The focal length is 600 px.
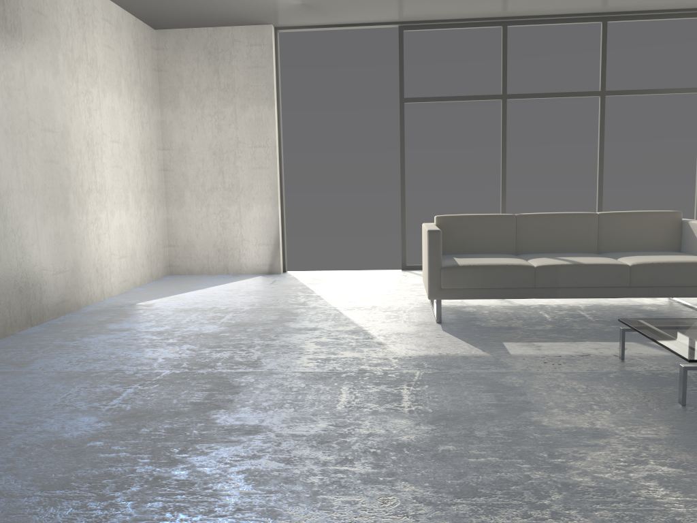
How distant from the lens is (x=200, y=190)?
20.5 ft

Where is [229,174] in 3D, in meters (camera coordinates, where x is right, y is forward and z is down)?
(-1.22, 6.20, -0.89)

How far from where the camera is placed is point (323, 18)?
19.1ft

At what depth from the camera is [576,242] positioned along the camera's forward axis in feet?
14.0

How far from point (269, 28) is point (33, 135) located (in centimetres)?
280

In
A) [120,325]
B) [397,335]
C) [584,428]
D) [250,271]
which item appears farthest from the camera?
[250,271]

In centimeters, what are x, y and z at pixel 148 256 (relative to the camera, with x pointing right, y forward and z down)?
(-194, 585, -5)

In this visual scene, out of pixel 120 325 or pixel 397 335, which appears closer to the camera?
pixel 397 335

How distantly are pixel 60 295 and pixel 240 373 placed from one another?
2154 mm

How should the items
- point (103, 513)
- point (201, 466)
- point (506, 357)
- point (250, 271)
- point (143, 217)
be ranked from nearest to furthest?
1. point (103, 513)
2. point (201, 466)
3. point (506, 357)
4. point (143, 217)
5. point (250, 271)

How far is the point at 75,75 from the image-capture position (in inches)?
180

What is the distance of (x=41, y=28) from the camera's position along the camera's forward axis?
4127 millimetres

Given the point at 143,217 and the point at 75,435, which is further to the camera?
the point at 143,217

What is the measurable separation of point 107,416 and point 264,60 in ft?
14.8

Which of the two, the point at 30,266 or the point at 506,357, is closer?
the point at 506,357

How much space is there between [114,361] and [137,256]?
2.65 m

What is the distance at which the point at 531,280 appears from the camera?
373 centimetres

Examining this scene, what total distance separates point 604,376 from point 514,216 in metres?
1.81

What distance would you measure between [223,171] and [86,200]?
175 centimetres

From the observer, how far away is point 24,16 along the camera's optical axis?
3.95 m

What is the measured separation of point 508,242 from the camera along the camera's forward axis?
14.1ft

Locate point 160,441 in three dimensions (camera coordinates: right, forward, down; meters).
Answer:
(-0.65, 2.09, 0.62)

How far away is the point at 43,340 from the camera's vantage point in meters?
3.60
